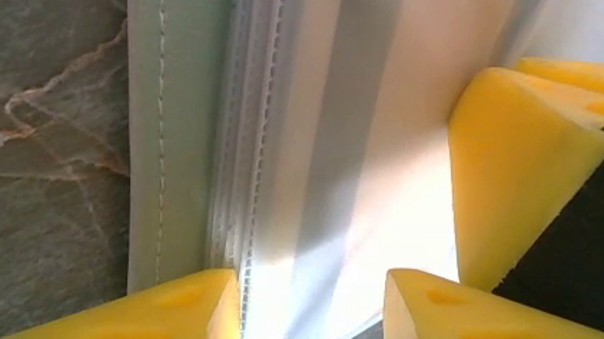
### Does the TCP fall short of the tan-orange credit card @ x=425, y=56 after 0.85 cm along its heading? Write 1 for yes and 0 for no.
1

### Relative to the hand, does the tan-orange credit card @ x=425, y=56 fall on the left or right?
Hmm, right.

